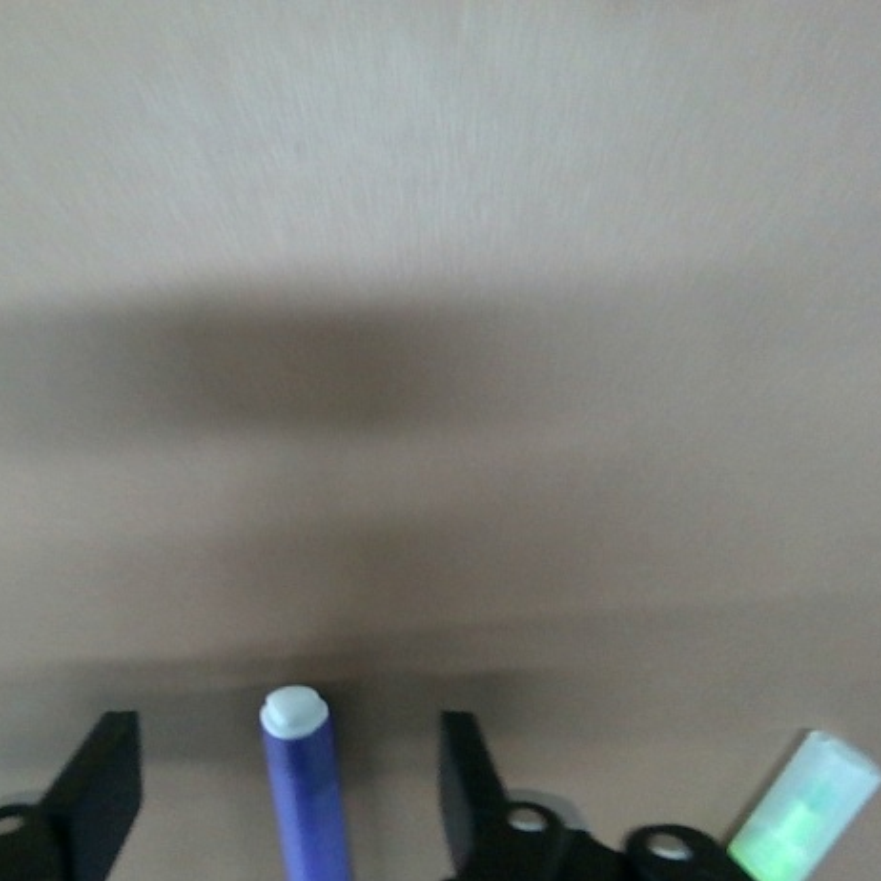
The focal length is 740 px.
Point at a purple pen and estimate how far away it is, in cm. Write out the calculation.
Pixel: (304, 799)
Edge pixels: (274, 806), (342, 797)
Apparent span = √((342 - 274)² + (806 - 797)²) = 69 px
Actual span ≈ 1.6 cm
Distance from the camera = focal length · actual span / apparent span = 740 · 1.6 / 69 = 17.2 cm
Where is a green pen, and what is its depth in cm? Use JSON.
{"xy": [805, 815], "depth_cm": 17.3}
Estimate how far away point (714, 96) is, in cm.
13.7
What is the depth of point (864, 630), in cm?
16.7
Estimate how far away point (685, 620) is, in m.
0.167
